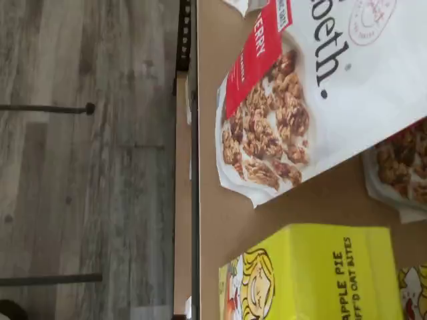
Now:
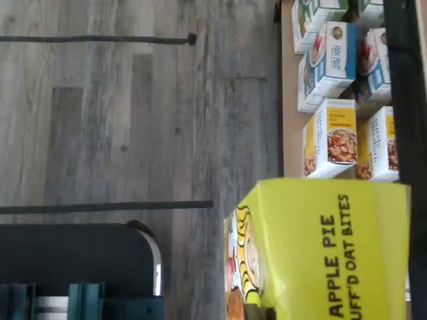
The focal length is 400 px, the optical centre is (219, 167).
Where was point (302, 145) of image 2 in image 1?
hidden
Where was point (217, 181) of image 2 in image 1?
[108, 252]
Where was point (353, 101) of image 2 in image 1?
hidden
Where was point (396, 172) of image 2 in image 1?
hidden
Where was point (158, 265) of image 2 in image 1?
out of view
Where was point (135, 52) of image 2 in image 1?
[29, 120]
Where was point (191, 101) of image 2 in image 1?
[85, 169]
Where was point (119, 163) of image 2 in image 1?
[1, 236]
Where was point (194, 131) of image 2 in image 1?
[86, 200]
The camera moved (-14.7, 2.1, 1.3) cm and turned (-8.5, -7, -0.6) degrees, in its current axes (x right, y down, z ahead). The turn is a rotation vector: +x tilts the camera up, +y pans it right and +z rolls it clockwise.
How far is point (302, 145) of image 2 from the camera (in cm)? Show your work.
In image 1: hidden, so can't triangulate
Depth ≈ 99.6 cm
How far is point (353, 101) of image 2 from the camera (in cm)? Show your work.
In image 1: hidden, so can't triangulate
Depth ≈ 81.1 cm
